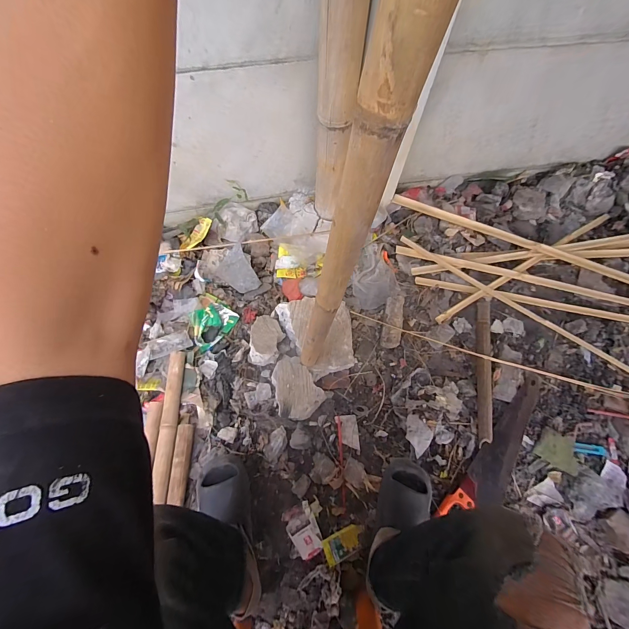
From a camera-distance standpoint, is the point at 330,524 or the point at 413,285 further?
the point at 413,285

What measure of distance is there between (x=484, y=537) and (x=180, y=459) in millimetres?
672

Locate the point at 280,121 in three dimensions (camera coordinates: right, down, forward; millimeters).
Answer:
(-92, -523, 814)

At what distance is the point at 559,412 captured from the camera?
2.789 feet

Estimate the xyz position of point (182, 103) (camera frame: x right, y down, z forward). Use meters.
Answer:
(-0.308, -0.492, 0.701)

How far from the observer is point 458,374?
86.7 centimetres

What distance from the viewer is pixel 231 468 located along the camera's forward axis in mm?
723

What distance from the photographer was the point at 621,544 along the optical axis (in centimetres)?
72.2

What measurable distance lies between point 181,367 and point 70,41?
815mm

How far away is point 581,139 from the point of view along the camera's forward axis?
3.327 feet

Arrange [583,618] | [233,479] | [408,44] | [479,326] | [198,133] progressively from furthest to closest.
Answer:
[479,326]
[198,133]
[233,479]
[583,618]
[408,44]

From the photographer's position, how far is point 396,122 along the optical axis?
0.23 m

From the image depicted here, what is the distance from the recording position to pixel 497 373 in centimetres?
84.8

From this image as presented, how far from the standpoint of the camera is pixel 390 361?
34.70 inches

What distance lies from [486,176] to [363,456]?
1.04 meters

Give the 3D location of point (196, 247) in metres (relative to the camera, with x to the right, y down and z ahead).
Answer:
(-0.397, -0.223, 1.009)

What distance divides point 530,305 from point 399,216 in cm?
51.3

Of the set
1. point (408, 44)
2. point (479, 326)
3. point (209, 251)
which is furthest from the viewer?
point (209, 251)

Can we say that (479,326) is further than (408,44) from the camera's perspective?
Yes

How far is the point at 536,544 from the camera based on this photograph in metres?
0.31

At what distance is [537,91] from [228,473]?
1.30 metres

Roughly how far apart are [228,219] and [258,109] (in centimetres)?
34.9

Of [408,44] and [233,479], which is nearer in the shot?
[408,44]
